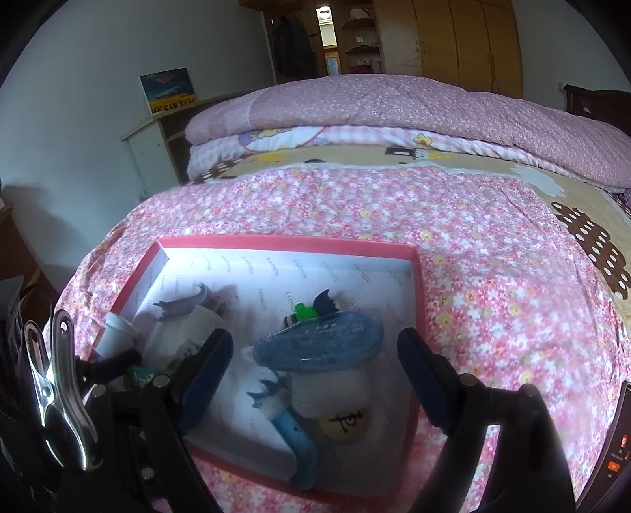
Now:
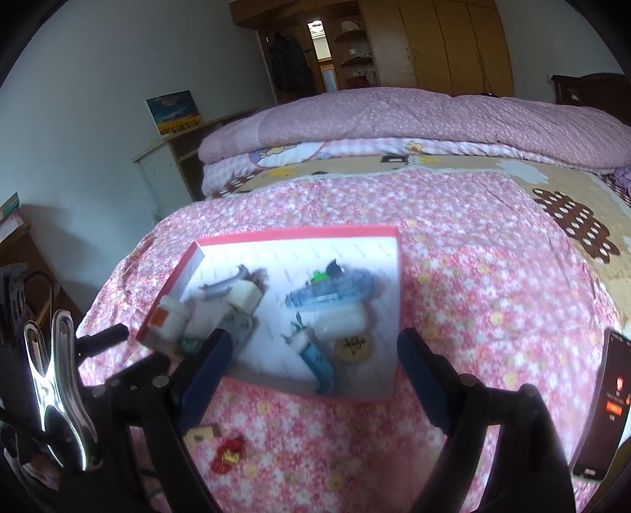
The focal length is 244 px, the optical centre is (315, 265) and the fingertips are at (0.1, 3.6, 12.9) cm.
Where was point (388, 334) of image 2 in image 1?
[393, 400]
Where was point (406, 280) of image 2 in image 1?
[420, 321]
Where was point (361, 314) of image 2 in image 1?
[361, 381]
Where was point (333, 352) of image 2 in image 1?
[317, 427]
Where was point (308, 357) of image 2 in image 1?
[284, 428]
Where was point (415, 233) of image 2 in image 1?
[432, 251]
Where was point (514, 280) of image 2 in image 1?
[547, 326]
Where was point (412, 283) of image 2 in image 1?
[429, 327]
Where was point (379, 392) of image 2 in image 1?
[376, 485]
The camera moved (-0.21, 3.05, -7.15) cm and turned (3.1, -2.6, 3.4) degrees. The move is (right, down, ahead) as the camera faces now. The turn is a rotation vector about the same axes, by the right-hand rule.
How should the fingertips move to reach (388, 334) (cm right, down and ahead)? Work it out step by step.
Same point in image 1: (393, 400)
Lens distortion: too large to triangulate
Depth by eye: about 19.4 cm
Right of the camera: about 6.2 cm
Down from the camera: about 5.9 cm
Offset = (right, down, depth) - fingertips = (6.2, 5.9, 19.4) - (0.1, 3.6, 12.9) = (6.1, 2.3, 6.5) cm
Between the fingers? no
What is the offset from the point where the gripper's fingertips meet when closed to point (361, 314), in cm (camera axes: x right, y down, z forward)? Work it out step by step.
Same point in image 1: (361, 381)
Lens distortion: too large to triangulate
Depth by eye: about 18.0 cm
Right of the camera = (x - centre x) * depth / focal length = (361 - 315) * 18.0 / 244 = 3.4 cm
Down from the camera = (y - centre y) * depth / focal length = (314 - 265) * 18.0 / 244 = 3.6 cm
Offset = (right, down, depth) - fingertips = (3.4, 3.6, 18.0) - (0.1, 3.6, 12.9) = (3.3, 0.0, 5.1) cm
Between the fingers? no
